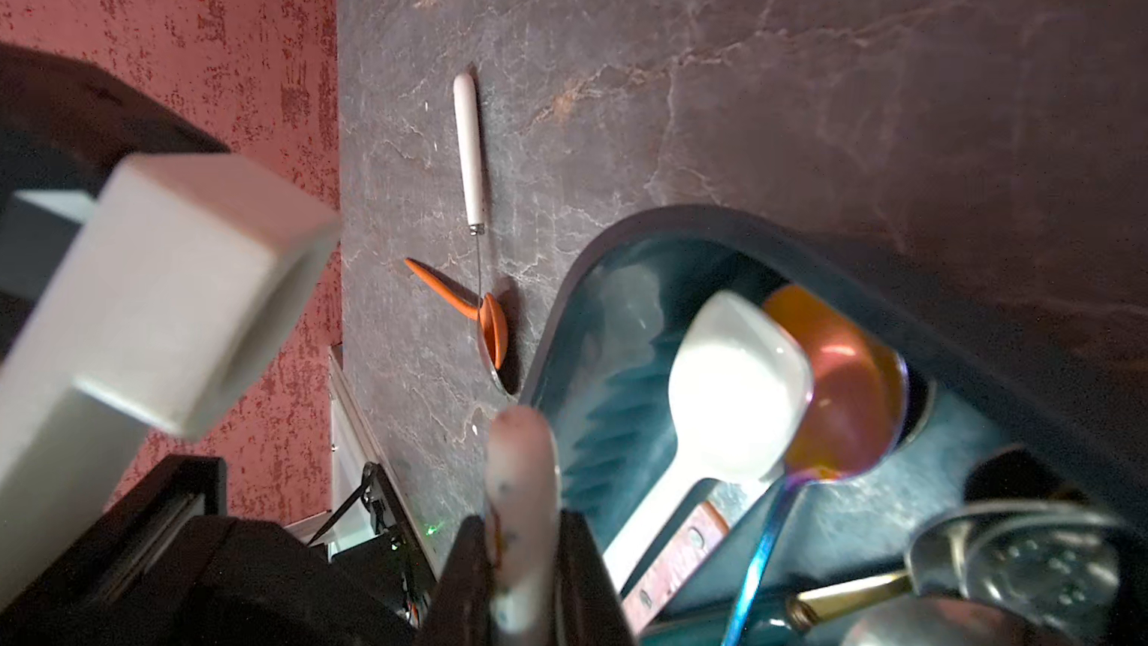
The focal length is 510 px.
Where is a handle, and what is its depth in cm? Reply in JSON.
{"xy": [520, 464], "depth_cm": 8.4}
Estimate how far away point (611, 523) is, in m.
0.22
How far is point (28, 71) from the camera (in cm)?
6.0
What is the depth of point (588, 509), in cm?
21.8
